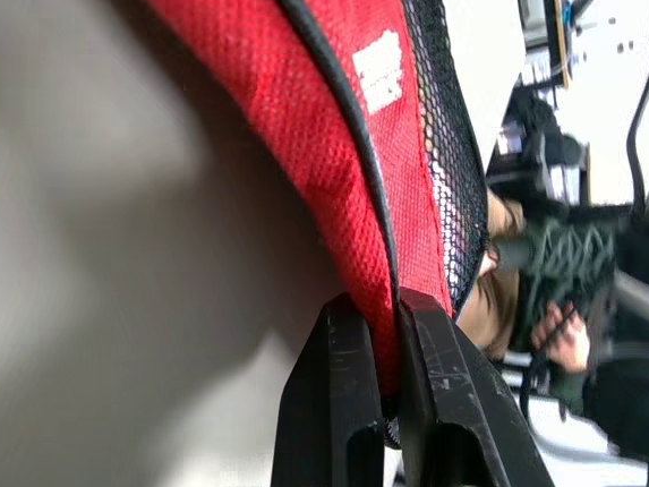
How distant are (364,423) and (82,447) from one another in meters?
0.051

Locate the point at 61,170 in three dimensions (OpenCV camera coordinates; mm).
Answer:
(-42, -12, 72)

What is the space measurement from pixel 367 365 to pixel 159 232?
0.152 feet

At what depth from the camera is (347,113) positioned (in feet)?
0.219

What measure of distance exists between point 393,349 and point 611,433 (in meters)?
0.212

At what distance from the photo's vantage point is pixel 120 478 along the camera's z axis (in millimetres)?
81

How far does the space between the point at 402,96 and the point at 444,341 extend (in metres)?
0.073

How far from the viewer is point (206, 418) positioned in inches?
3.72

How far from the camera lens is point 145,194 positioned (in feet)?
0.270

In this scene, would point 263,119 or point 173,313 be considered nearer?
point 263,119

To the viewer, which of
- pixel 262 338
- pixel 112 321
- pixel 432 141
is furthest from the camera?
pixel 432 141

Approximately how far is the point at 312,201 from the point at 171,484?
0.065 metres

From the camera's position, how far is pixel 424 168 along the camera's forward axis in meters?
0.132

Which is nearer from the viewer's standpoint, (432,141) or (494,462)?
(494,462)

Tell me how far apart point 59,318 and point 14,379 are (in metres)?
0.011

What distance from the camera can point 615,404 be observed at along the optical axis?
0.220 m

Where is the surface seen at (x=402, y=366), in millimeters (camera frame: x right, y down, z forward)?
(13, 21, 76)

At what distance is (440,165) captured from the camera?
0.153 meters

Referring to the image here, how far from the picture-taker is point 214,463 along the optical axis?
0.096 meters

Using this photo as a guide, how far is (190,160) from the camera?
0.090 meters

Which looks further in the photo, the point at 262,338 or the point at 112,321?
the point at 262,338

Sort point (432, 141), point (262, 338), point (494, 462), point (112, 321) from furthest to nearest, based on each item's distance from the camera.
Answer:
point (432, 141) > point (262, 338) > point (112, 321) > point (494, 462)

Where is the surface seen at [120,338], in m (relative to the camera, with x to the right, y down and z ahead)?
(-0.037, 0.017, 0.080)
